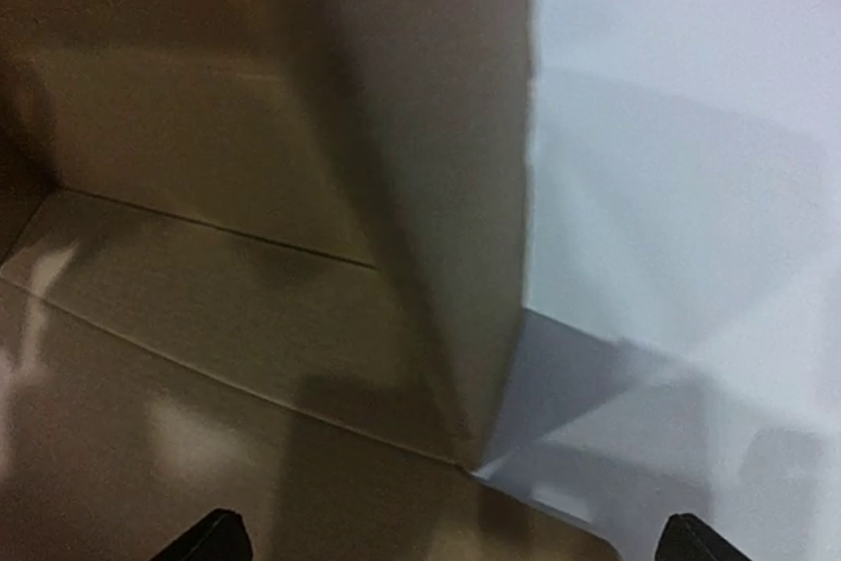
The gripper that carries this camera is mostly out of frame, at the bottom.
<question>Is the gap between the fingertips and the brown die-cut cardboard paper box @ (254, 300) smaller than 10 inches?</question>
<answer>Yes</answer>
